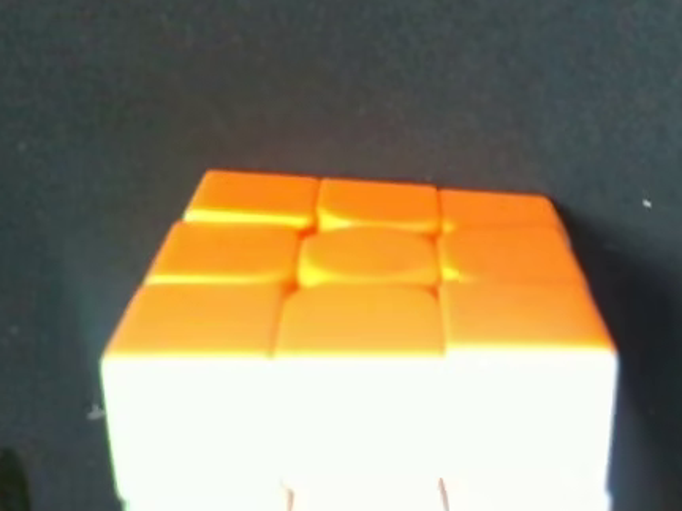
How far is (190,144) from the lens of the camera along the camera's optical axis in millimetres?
159

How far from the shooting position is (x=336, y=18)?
0.151 metres

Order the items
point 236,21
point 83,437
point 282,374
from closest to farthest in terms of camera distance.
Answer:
point 282,374, point 236,21, point 83,437

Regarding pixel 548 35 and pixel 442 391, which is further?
pixel 548 35

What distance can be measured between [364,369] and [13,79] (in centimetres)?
8.4

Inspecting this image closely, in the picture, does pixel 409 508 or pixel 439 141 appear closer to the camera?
pixel 409 508

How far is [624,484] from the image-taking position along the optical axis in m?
0.183

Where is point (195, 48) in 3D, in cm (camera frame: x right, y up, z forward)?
(-2.3, 3.3, 15.3)

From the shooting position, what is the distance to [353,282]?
0.122 metres

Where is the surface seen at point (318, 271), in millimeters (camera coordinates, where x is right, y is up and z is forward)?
(-3, -2, 124)

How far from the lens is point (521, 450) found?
0.110 metres

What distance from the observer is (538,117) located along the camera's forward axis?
15.6 cm

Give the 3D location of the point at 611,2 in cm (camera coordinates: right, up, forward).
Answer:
(4.2, 4.0, 15.0)

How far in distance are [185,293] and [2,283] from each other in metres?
0.063

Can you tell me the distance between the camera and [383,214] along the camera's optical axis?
0.143 m

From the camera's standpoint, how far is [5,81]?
155mm

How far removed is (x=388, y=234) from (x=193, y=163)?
0.042m

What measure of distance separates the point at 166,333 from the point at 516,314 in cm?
4.1

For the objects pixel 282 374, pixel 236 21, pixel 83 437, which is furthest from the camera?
pixel 83 437

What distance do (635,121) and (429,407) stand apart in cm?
7.3

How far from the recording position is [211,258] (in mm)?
127

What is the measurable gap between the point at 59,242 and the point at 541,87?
0.085m

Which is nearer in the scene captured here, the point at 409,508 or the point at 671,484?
the point at 409,508
